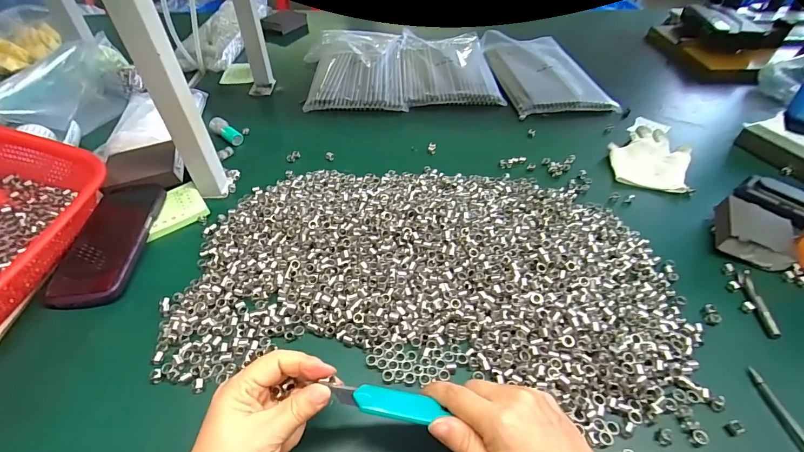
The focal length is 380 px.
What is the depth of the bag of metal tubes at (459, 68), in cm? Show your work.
Edge pixels: (405, 101), (506, 101)
Real size ≈ 21.2 cm
Size in pixels = 506 - 405 = 101 px
Distance = focal length · real size / size in pixels = 380 · 21.2 / 101 = 79.8 cm
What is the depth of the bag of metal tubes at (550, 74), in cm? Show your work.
Edge pixels: (484, 33), (620, 111)
Real size ≈ 32.8 cm
Size in pixels = √((620 - 484)² + (111 - 33)²) = 157 px
Distance = focal length · real size / size in pixels = 380 · 32.8 / 157 = 79.4 cm
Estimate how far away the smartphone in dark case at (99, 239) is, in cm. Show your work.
Edge pixels: (146, 184), (72, 309)
Real size ≈ 16.8 cm
Size in pixels = √((146 - 72)² + (309 - 184)²) = 145 px
Distance = focal length · real size / size in pixels = 380 · 16.8 / 145 = 44.0 cm
